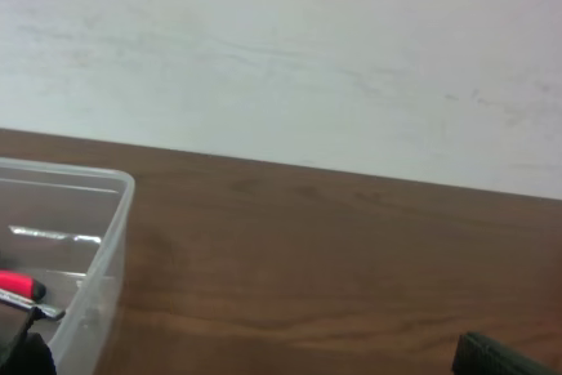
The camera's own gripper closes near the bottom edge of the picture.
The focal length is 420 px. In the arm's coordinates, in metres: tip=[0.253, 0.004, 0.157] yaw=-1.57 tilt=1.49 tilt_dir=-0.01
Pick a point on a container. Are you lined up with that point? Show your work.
Container: pixel (48, 209)
Going straight down, the gripper lands: below the picture
Error right in the picture ≈ -0.151 m
Error up in the picture ≈ 0.222 m
Picture right, in the arm's axes = (cos(yaw), sin(yaw)) = (cos(-1.57), sin(-1.57)) = (0.001, -1.000)
Picture up, in the arm's axes = (-sin(yaw), cos(yaw)) = (1.000, 0.001)
Move = error right × picture right + error up × picture up = -0.151 × (0.001, -1.000) + 0.222 × (1.000, 0.001) = (0.222, 0.151) m
New position = tip + move = (0.253, 0.004) + (0.222, 0.151) = (0.475, 0.155) m
Distance to move = √(0.222² + 0.151²) = 0.268 m
Lined up (within 0.02 m)? 0.268 ≥ 0.02, so no
